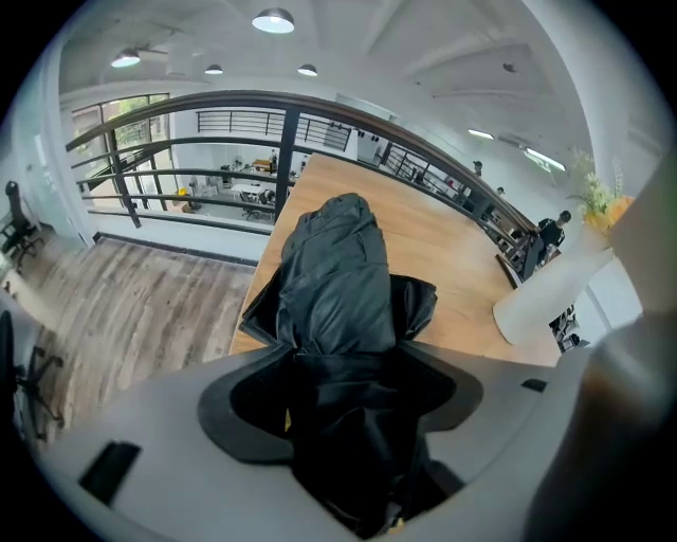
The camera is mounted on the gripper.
What distance separates point (308, 129) from the camera?
A. 824.8 inches
B. 1755.2 inches
C. 387.6 inches
D. 182.2 inches
D
Report the depth value at point (432, 208).
A. 21.8 inches
B. 33.7 inches
C. 14.1 inches
A
Give me the direct distance from point (224, 275) to point (443, 144).
A. 322.0 inches
B. 452.0 inches
C. 634.5 inches
A
Is point (311, 162) farther from the camera than point (443, 144)?
A. No
B. Yes
A
distance camera point (312, 160)
A. 9.2 inches
B. 19.3 inches
B
